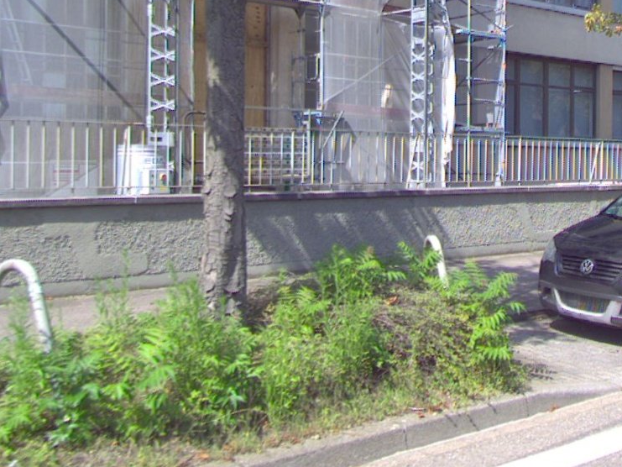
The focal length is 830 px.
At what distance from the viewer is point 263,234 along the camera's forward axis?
977 cm

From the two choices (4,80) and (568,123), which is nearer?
(4,80)

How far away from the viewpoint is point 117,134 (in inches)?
350

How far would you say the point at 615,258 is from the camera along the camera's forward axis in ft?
22.7

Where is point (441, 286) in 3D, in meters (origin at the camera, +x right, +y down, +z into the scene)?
(1.46, 0.56, 9.14)

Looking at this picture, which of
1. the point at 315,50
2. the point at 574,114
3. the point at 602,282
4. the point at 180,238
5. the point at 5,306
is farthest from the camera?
the point at 574,114

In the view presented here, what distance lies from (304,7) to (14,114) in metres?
5.67

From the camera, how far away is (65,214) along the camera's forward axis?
8531mm

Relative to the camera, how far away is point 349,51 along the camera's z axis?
51.4 ft

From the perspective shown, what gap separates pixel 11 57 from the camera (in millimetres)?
12478

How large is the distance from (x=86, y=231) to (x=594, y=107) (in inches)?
887

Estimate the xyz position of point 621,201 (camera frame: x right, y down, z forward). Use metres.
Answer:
(3.16, -0.31, 8.19)

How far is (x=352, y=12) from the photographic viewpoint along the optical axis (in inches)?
657

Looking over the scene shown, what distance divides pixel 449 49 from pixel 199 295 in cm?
1019

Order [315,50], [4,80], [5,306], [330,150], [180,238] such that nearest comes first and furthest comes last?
[5,306] → [180,238] → [4,80] → [315,50] → [330,150]

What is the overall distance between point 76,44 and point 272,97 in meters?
4.50

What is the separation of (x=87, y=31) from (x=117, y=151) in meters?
4.73

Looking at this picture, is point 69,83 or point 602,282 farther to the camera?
point 69,83

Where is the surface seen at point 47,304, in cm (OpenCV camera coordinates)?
(-241, 61, 815)

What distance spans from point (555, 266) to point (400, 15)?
10.8m

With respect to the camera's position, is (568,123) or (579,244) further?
(568,123)

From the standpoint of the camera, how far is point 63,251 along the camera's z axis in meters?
8.59

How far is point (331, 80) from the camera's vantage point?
15.5 meters
